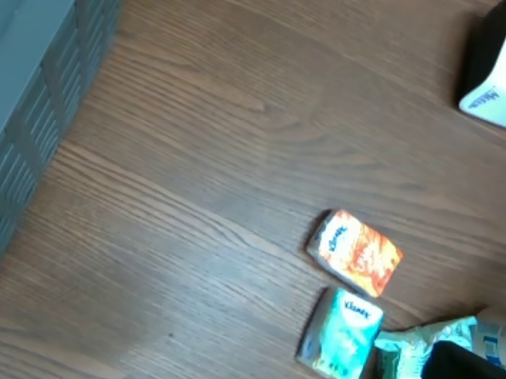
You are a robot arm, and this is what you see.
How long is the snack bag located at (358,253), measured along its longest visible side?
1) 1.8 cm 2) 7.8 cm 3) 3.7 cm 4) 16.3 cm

2

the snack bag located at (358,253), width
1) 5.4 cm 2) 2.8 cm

1

